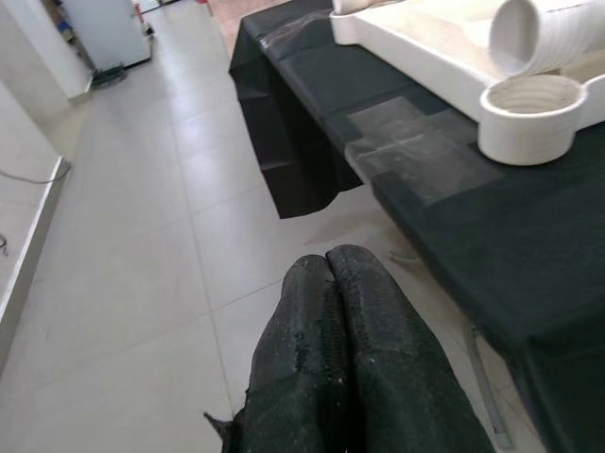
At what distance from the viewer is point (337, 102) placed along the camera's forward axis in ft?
1.283

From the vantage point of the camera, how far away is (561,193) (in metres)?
0.223

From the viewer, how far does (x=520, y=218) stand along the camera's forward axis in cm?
21.9

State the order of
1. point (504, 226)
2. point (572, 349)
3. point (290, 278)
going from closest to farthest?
point (290, 278)
point (572, 349)
point (504, 226)

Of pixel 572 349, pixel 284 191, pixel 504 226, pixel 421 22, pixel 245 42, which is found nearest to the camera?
pixel 572 349

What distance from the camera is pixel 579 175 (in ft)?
0.751

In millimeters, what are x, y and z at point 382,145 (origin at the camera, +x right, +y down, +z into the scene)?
(64, -66, 314)

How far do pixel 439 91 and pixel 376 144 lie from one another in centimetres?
8.2

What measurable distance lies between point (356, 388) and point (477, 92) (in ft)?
0.958

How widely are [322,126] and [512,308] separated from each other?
0.861 ft

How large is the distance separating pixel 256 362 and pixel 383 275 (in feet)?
0.105

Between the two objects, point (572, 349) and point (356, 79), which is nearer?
point (572, 349)

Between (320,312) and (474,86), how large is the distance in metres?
0.287

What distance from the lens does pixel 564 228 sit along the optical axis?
0.205 meters

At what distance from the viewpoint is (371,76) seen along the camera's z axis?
0.404 meters

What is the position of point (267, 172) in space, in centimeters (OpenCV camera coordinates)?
(-9.4, -13.5, 97.5)

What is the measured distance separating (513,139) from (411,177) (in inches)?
2.70

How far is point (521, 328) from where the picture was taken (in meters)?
0.176

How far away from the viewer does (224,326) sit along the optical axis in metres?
1.135

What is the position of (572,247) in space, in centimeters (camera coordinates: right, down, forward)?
(13.9, 1.2, 19.5)

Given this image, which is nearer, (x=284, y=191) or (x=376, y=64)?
(x=376, y=64)

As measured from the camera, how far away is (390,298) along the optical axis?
7.2cm

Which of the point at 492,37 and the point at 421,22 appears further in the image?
the point at 421,22
